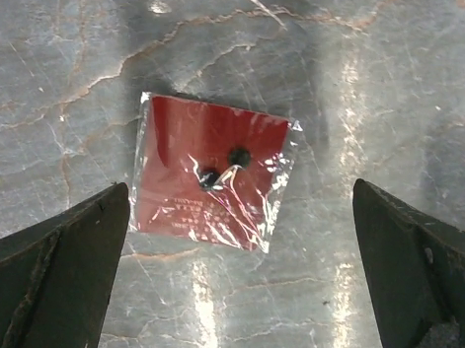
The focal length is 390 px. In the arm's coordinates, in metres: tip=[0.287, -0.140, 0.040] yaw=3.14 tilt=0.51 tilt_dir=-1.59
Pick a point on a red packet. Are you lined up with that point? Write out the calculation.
Red packet: pixel (212, 173)
Spot straight below the gripper: (238, 165)
Error right in the image ≈ -0.012 m
Error up in the image ≈ -0.004 m
Image right, in the arm's axes = (cos(yaw), sin(yaw)) = (cos(3.14), sin(3.14)) = (-1.000, 0.002)
Image up, in the arm's axes = (-sin(yaw), cos(yaw)) = (-0.002, -1.000)
Move = error right × image right + error up × image up = -0.012 × (-1.000, 0.002) + (-0.004) × (-0.002, -1.000) = (0.012, 0.004) m
Goal = tip + move = (0.287, -0.140) + (0.012, 0.004) = (0.299, -0.136) m
Length of the move = √(0.012² + 0.004²) = 0.013 m
Lined up (within 0.02 m)? 0.013 < 0.02, so yes
